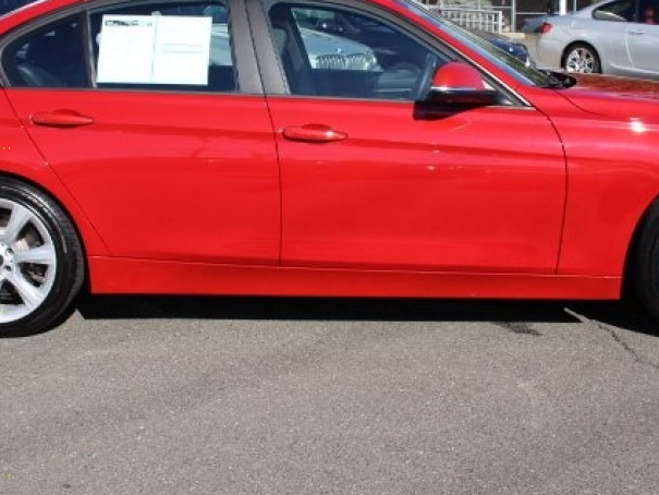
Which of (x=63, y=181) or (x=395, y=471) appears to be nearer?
(x=395, y=471)

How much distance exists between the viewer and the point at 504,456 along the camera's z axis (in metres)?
3.90

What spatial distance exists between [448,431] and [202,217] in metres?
1.49

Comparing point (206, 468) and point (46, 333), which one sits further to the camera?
point (46, 333)

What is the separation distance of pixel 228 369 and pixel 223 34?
147 cm

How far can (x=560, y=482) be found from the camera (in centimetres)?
370

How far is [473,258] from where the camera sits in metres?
4.85

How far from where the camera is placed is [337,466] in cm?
382

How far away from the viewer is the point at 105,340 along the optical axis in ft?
16.8

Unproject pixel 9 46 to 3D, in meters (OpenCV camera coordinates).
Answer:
(-1.45, -0.91, 5.06)

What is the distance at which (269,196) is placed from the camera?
4826 mm

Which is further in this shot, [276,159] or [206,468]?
[276,159]

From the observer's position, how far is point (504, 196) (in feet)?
15.7

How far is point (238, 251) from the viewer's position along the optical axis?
4926 mm

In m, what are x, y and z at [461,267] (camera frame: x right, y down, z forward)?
(0.57, 0.09, 4.87)

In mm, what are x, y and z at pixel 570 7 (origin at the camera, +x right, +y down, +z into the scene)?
(8851, -8822, 40912)

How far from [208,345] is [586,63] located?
13.1 m

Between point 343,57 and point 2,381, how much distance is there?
200 centimetres

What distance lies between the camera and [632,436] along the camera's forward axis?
4040 mm

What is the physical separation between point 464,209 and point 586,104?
0.73 metres

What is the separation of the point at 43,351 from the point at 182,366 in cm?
68
